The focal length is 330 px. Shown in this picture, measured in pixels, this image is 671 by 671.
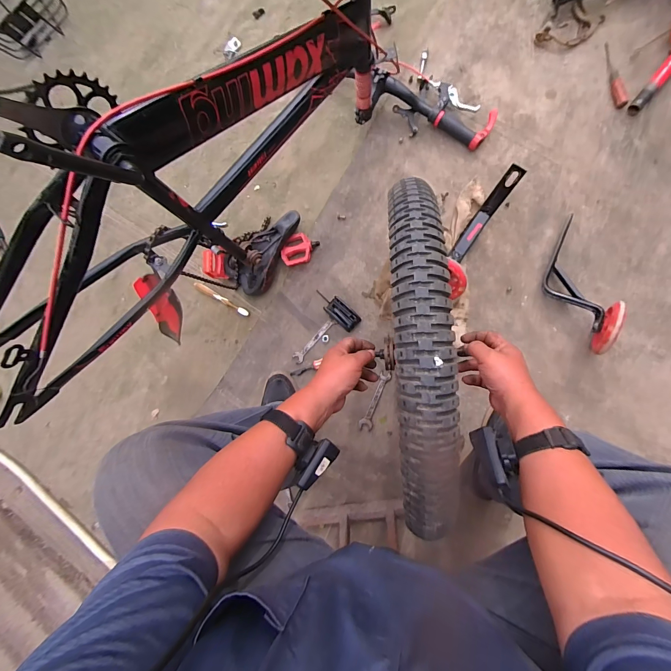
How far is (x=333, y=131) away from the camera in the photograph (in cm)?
80.7

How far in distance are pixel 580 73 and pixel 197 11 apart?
0.941m

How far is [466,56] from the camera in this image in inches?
29.96

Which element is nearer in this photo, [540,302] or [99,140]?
[99,140]

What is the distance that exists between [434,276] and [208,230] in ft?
1.504

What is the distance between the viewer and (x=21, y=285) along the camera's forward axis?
467 millimetres

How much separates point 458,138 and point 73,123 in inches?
28.81

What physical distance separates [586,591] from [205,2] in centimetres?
132.6

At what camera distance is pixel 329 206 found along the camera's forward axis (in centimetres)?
81.4

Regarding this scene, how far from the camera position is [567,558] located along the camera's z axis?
0.930 feet

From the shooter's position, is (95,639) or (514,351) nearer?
(95,639)

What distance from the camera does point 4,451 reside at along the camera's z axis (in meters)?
0.973

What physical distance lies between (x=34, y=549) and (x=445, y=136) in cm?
151.9

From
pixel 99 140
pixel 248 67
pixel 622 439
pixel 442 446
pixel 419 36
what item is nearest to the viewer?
pixel 442 446

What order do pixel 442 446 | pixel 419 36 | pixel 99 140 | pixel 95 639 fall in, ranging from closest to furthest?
pixel 95 639 → pixel 442 446 → pixel 99 140 → pixel 419 36

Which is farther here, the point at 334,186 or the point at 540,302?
the point at 334,186

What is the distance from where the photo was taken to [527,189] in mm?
742

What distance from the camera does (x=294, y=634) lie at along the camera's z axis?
22.6 centimetres

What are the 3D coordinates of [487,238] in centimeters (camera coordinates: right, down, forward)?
(34.8, -22.2, 75.6)

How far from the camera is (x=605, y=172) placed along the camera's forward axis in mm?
715

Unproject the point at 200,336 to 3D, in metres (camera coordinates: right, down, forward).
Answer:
(-0.360, 0.002, 0.883)

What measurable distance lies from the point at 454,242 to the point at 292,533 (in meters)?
0.656

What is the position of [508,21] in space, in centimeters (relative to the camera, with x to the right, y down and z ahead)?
(39.2, -70.9, 74.6)
